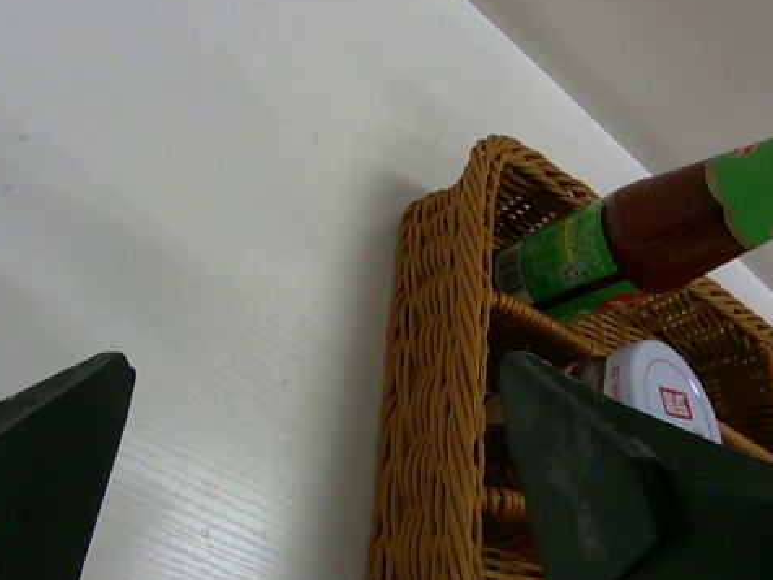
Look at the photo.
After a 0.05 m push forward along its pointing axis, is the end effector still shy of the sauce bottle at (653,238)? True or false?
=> true
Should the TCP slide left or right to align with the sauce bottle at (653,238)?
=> right
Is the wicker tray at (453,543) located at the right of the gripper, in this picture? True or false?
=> true
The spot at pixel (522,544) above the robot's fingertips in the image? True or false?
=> false
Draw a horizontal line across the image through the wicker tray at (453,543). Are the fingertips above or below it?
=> above
